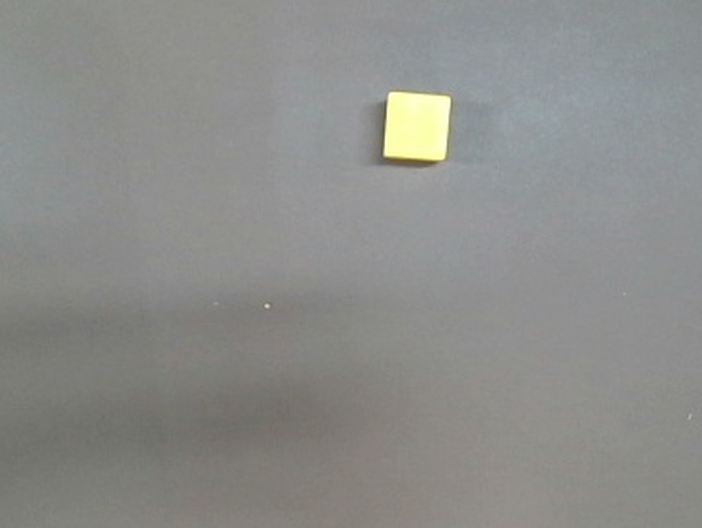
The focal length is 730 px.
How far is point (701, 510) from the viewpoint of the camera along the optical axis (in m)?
0.645

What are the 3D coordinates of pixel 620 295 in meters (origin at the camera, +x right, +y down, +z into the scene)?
(0.236, 0.028, 0.628)

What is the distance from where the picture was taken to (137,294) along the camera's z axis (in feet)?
2.126

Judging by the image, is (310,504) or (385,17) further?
(310,504)

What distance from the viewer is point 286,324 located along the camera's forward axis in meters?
0.645

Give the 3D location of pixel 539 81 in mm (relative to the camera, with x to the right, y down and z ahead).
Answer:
(159, -152, 611)

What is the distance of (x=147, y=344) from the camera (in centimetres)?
65.3

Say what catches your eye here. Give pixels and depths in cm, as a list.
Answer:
- block [417,128]: 58.1 cm

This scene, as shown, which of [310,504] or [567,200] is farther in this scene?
[310,504]

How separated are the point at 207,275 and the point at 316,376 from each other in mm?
131

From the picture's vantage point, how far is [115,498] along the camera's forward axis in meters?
0.672

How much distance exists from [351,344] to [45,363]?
10.91 inches

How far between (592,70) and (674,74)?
0.069 m

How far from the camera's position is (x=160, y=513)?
2.202 ft

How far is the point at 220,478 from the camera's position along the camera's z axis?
2.179 feet

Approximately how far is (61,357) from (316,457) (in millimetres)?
247

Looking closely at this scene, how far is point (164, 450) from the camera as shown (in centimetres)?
66.3
